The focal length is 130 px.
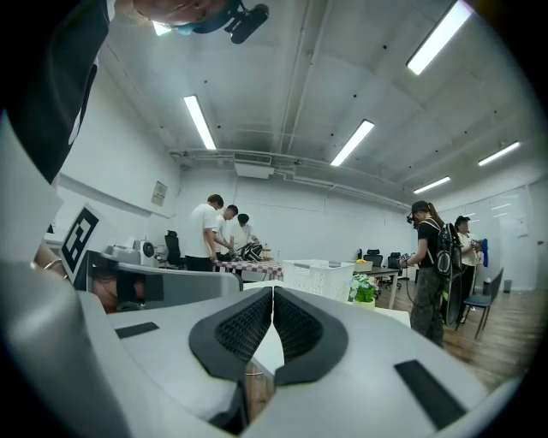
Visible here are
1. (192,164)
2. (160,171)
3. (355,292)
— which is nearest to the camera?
(355,292)

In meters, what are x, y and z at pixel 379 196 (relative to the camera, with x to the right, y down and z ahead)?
(3.187, -0.831, 3.253)

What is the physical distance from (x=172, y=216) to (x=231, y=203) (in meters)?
1.79

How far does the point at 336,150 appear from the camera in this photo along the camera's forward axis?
3.04m

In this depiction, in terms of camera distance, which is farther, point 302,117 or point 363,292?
point 302,117

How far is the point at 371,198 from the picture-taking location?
345.3 centimetres

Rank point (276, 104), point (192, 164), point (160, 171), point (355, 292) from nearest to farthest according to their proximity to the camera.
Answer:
point (355, 292)
point (276, 104)
point (160, 171)
point (192, 164)

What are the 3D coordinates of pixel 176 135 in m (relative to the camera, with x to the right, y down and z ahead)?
(-2.286, -2.068, 2.257)

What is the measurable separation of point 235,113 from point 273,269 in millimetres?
2914

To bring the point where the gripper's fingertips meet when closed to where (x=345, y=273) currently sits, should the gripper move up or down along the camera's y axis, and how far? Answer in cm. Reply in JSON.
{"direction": "down", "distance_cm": 16.7}

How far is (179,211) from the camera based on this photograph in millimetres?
3172

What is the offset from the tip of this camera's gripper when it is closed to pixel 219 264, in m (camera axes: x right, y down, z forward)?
(-0.739, 0.507, 1.537)

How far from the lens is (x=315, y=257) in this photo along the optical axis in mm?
3401

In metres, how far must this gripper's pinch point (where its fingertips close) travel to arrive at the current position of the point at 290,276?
0.48

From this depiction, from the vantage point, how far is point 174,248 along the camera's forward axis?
2.70m

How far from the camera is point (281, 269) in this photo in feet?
5.72

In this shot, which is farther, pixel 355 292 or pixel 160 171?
pixel 160 171

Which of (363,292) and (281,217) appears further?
(281,217)

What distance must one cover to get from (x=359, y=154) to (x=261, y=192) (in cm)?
297.0

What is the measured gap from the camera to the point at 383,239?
3648 mm

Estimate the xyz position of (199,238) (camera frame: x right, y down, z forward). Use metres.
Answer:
(-0.995, 0.192, 1.566)

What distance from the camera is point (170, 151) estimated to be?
8.292 ft

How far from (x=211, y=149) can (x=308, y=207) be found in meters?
2.79

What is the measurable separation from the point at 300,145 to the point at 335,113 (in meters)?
1.21

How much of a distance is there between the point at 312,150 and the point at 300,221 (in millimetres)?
1972

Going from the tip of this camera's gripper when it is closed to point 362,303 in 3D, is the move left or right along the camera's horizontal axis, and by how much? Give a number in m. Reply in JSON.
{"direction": "right", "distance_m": 0.358}

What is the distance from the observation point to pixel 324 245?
3.46m
